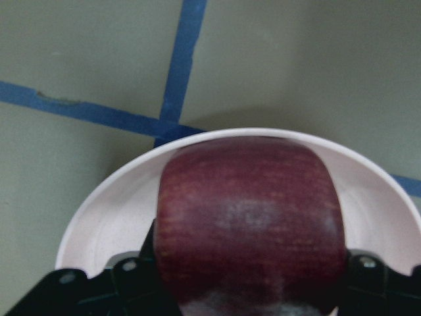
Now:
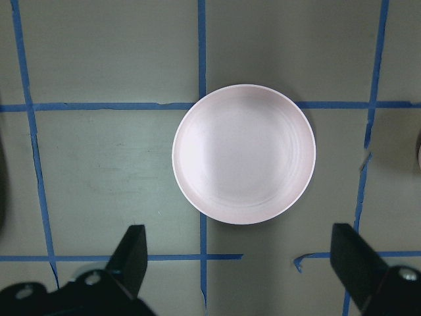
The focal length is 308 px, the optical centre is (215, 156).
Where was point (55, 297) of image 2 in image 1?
on the gripper
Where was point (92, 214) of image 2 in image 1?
out of view
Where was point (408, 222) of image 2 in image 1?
out of view
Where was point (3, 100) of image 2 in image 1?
out of view
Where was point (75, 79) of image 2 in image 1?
out of view
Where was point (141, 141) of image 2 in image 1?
out of view
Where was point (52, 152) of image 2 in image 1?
out of view
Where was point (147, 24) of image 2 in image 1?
out of view
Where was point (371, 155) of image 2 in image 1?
out of view
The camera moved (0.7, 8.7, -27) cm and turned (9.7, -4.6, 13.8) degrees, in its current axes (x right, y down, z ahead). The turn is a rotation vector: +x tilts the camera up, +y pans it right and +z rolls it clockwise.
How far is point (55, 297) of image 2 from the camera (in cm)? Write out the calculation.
Same point in image 1: it moves with the camera, so can't triangulate
Depth ≈ 9.8 cm
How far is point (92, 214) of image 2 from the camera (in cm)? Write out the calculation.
Same point in image 1: out of view, so can't triangulate
Depth ≈ 46.7 cm
